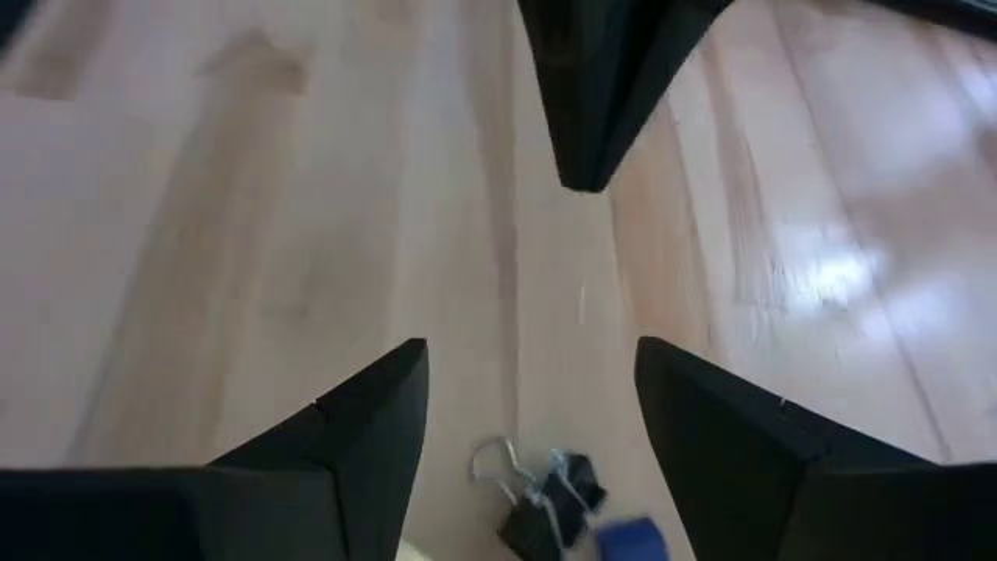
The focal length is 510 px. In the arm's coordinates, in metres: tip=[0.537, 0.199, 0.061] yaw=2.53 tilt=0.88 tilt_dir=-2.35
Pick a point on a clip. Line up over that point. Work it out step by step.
Clip: pixel (536, 491)
Where the gripper would land: (485, 436)
Error right in the image ≈ 0.018 m
Error up in the image ≈ -0.017 m
Image right, in the arm's axes = (cos(yaw), sin(yaw)) = (cos(2.53), sin(2.53)) = (-0.819, 0.574)
Image up, in the arm's axes = (-sin(yaw), cos(yaw)) = (-0.574, -0.819)
Move = error right · image right + error up · image up = 0.018 · (-0.819, 0.574) + (-0.017) · (-0.574, -0.819) = (-0.005, 0.024) m
Goal = tip + move = (0.537, 0.199) + (-0.005, 0.024) = (0.532, 0.223) m
Length of the move = √((-0.005)² + 0.024²) = 0.025 m
Already lined up (within 0.02 m)? 0.025 ≥ 0.02, so no
